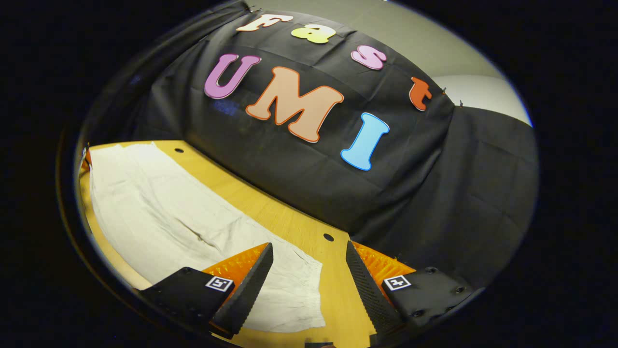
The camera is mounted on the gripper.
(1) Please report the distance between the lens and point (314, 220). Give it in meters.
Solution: 0.754
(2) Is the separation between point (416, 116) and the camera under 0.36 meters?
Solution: nope
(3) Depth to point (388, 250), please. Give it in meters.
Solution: 0.756
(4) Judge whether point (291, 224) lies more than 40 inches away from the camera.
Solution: nope
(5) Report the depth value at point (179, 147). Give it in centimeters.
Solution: 63.7
